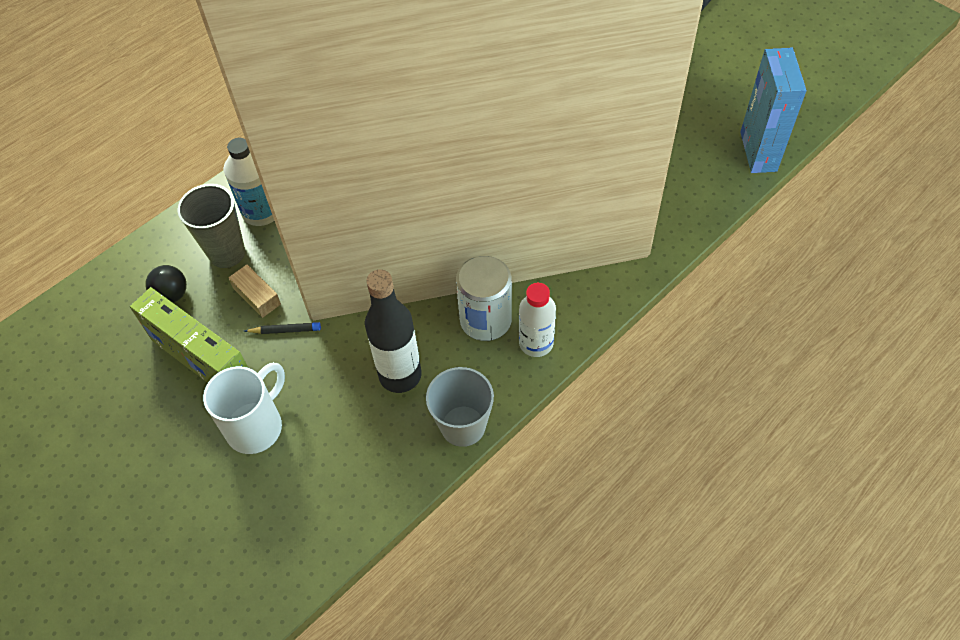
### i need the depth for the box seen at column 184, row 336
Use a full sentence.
From the look of it, the box seen at column 184, row 336 is 4.0 feet from the camera.

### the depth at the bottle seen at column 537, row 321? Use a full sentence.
The camera is separated from the bottle seen at column 537, row 321 by 4.0 feet.

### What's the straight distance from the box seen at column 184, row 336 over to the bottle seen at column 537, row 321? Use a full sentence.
A string stretched from the box seen at column 184, row 336 to the bottle seen at column 537, row 321 would measure 1.5 feet.

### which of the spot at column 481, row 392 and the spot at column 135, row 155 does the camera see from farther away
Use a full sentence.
Of the spot at column 481, row 392 and the spot at column 135, row 155, the more remote from the camera is the spot at column 135, row 155.

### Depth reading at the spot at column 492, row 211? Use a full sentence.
The z-distance from the camera to the spot at column 492, row 211 is 4.0 feet.

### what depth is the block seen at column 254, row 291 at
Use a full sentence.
The estimated depth of the block seen at column 254, row 291 from the camera is 4.4 feet.

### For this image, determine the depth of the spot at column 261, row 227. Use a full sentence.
The photo places the spot at column 261, row 227 at a depth of 4.7 feet.

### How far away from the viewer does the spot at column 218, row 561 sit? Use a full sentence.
The photo places the spot at column 218, row 561 at a depth of 3.8 feet.

